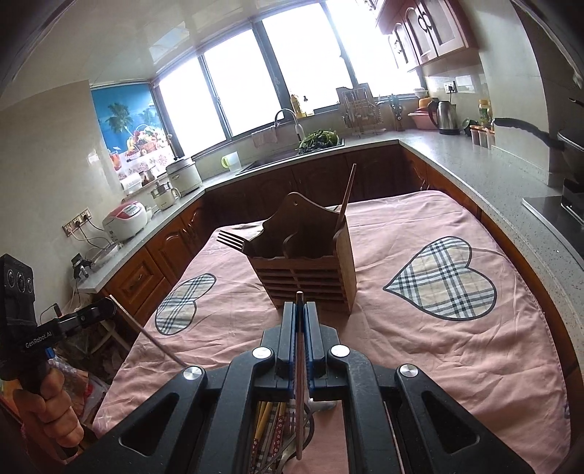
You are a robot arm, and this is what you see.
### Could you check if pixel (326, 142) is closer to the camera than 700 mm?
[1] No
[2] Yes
1

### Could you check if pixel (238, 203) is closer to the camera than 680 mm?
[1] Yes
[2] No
2

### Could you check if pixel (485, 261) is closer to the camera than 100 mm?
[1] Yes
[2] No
2

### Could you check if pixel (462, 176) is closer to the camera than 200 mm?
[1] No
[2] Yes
1

